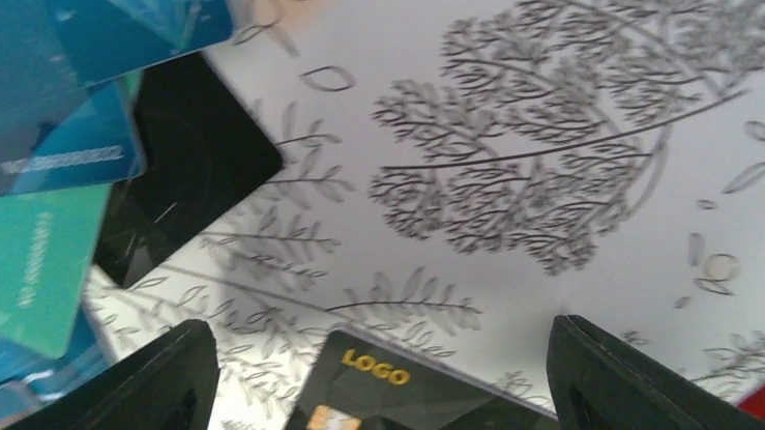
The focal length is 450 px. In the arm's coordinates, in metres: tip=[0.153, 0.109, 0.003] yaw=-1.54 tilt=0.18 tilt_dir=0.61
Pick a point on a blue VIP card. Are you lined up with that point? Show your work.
Blue VIP card: pixel (11, 154)
Going straight down, the gripper lands at: (388, 332)
Offset right in the picture ≈ -0.079 m
Offset up in the picture ≈ 0.041 m
Picture right, in the arm's axes = (cos(yaw), sin(yaw)) = (cos(-1.54), sin(-1.54)) = (0.031, -1.000)
Picture up, in the arm's axes = (-sin(yaw), cos(yaw)) = (1.000, 0.031)
Move = offset right × picture right + offset up × picture up = -0.079 × (0.031, -1.000) + 0.041 × (1.000, 0.031) = (0.039, 0.080) m
Goal = tip + move = (0.153, 0.109) + (0.039, 0.080) = (0.192, 0.189) m
Length of the move = √(0.039² + 0.080²) = 0.089 m
Lined up (within 0.02 m)? 0.089 ≥ 0.02, so no
